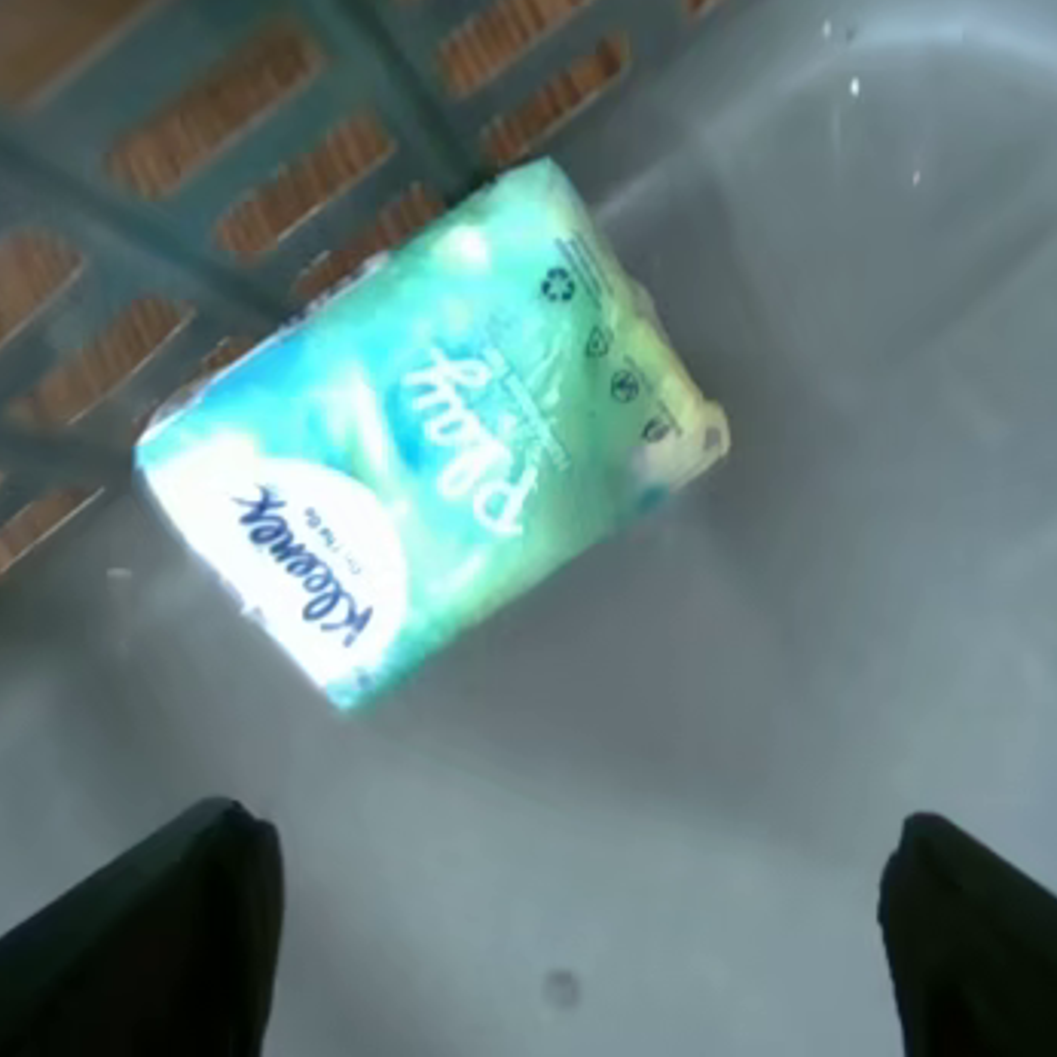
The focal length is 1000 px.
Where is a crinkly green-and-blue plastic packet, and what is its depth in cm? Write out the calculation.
Pixel: (465, 420)
Edge pixels: (228, 578), (645, 296)
Size in the image = sqrt((645 - 228)^2 + (578 - 296)^2) = 503 px
Real size ≈ 7.3 cm
Depth = focal length * real size / size in the image = 1000 * 7.3 / 503 = 14.5 cm
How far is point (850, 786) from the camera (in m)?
0.170
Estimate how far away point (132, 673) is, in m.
0.183
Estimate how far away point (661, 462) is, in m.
0.148
